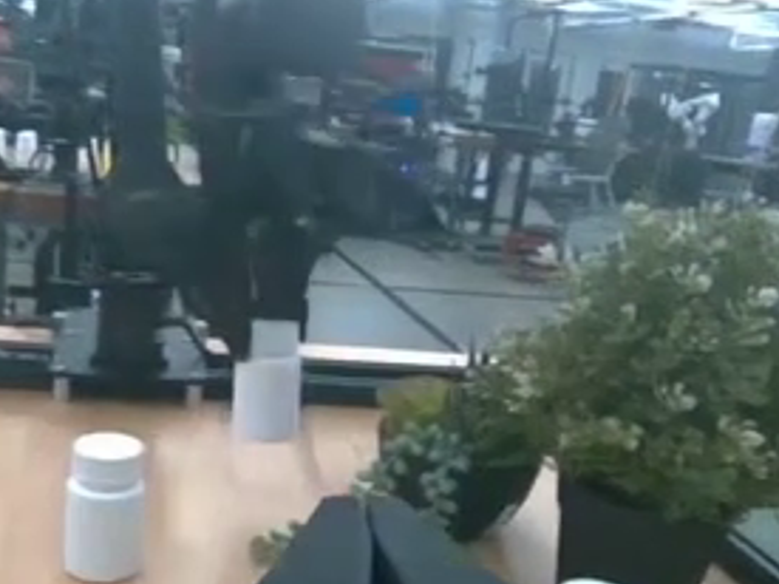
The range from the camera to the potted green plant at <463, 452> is 52.4 cm.
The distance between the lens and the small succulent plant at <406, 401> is 57.3 cm.
